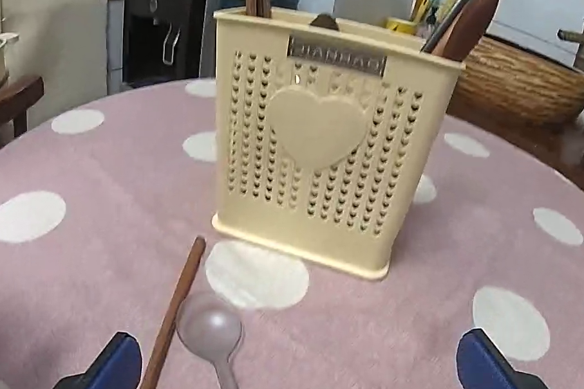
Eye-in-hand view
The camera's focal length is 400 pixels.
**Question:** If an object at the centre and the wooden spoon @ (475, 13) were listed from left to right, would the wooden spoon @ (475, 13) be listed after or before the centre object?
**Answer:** after

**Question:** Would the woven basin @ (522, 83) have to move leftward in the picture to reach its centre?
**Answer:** yes

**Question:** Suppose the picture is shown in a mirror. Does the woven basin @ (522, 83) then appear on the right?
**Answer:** no

